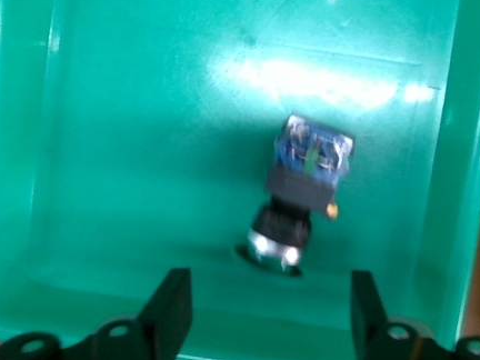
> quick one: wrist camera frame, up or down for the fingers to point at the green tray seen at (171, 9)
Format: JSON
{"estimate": "up"}
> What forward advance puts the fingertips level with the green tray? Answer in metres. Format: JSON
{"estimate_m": 0.077}
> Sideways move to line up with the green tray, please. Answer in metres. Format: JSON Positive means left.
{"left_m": 0.057}
